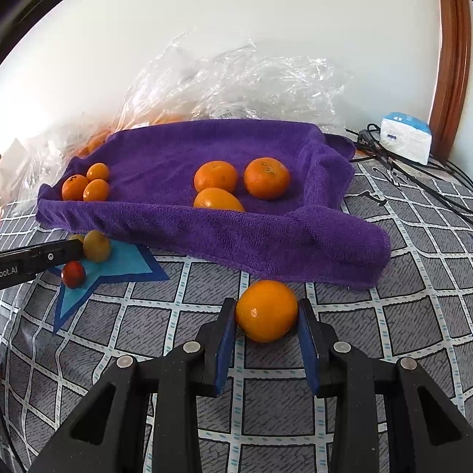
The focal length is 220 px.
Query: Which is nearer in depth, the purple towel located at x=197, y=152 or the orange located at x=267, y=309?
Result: orange
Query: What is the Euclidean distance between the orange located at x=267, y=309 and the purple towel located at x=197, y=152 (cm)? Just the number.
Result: 24.9
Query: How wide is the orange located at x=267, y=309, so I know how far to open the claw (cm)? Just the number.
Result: 3.2
